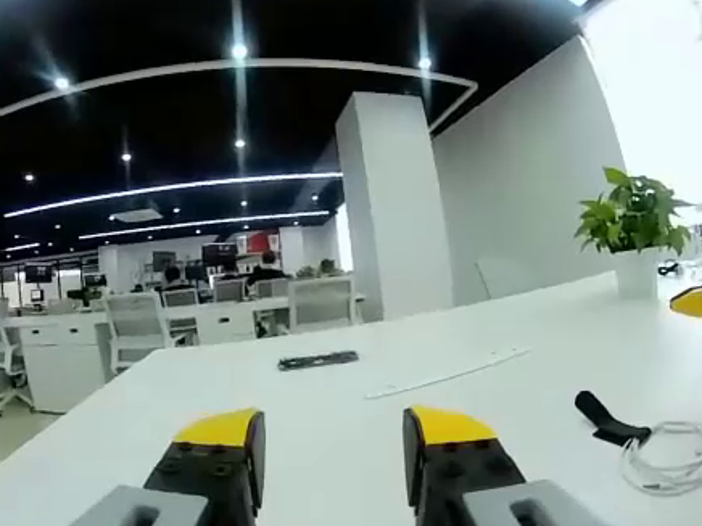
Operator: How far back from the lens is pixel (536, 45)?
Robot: Close to 206.4 cm.
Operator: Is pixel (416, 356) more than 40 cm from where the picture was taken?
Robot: yes
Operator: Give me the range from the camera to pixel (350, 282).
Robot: Looks like 218.7 cm.
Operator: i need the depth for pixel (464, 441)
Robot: The camera is 8.3 cm from pixel (464, 441).
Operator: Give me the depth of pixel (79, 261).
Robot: Around 428.0 cm.
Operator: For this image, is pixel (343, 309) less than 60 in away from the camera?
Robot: no
